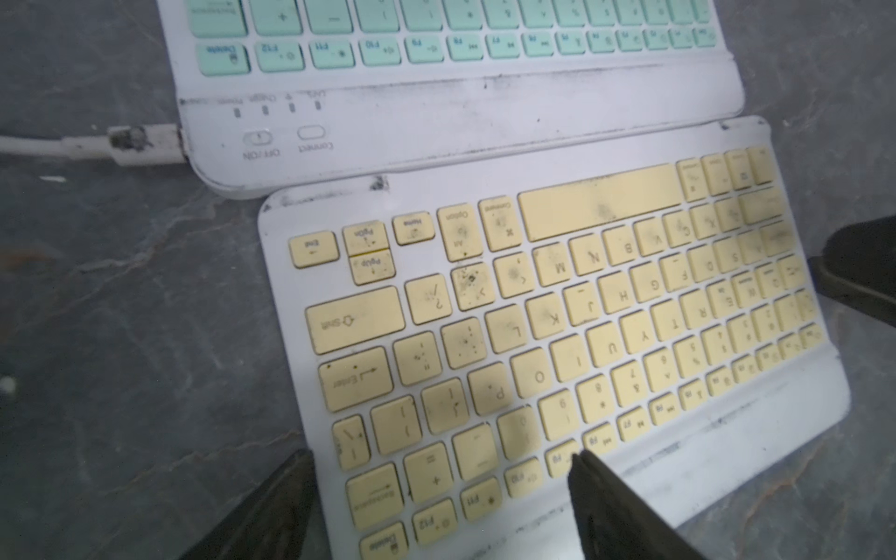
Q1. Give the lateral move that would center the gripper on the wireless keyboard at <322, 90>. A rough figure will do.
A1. left 4 centimeters

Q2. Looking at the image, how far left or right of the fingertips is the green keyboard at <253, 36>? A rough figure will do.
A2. left 6 centimeters

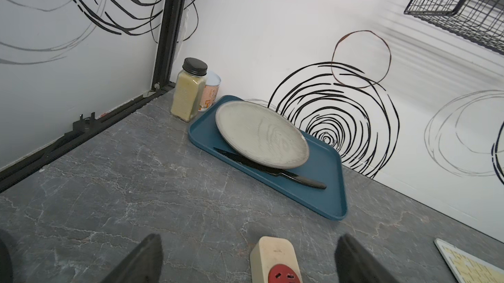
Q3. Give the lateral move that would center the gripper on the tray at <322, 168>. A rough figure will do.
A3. right 15 centimeters

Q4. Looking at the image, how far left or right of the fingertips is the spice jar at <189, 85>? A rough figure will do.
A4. left 11 centimeters

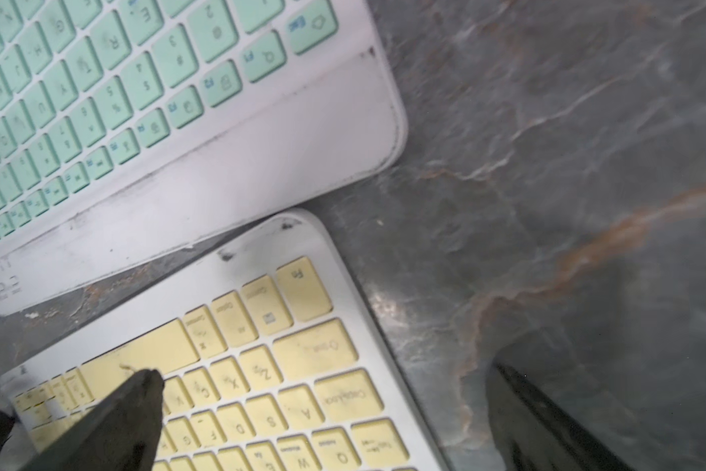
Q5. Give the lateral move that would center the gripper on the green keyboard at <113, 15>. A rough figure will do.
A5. left 7 centimeters

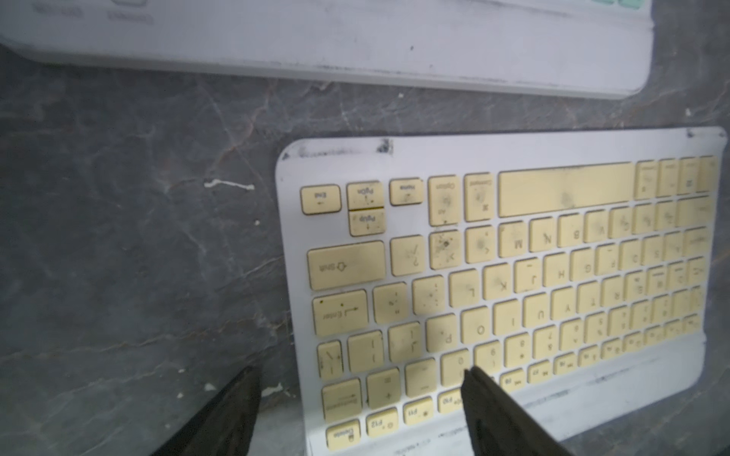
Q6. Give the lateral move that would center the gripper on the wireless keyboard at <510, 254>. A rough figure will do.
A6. right 7 centimeters

